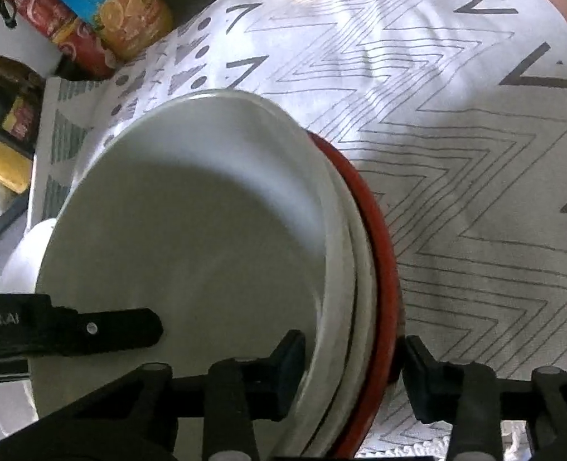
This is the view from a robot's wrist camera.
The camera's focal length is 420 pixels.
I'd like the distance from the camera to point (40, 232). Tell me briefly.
In this image, the depth of point (40, 232) is roughly 31.2 centimeters.
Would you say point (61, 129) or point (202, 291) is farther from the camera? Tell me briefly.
Of point (61, 129) and point (202, 291), the one farther from the camera is point (61, 129).
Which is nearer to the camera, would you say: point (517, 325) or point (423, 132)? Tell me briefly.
For point (517, 325) versus point (423, 132), closer to the camera is point (517, 325).
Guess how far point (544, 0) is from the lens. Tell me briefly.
Point (544, 0) appears at a camera distance of 20.7 centimeters.
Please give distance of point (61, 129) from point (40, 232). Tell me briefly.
Between point (61, 129) and point (40, 232), the distance is 16.7 centimeters.
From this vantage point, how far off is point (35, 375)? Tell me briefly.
The distance from the camera to point (35, 375) is 14.2 centimeters.
